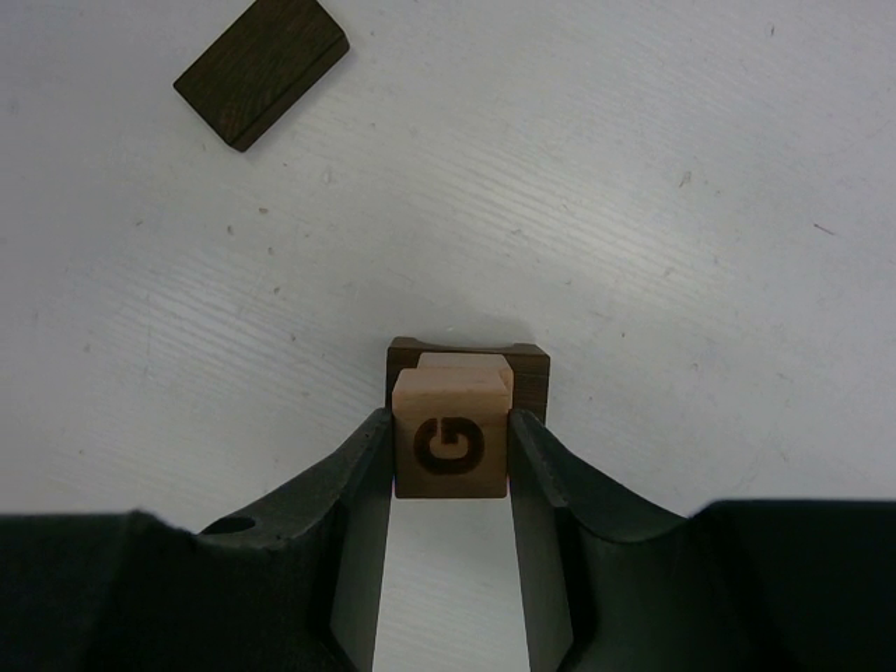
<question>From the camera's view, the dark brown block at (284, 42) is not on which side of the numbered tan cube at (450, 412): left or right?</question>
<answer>Right.</answer>
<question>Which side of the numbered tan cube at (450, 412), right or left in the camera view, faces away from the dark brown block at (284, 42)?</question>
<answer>Right.</answer>
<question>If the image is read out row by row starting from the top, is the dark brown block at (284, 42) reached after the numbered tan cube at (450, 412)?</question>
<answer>No.</answer>
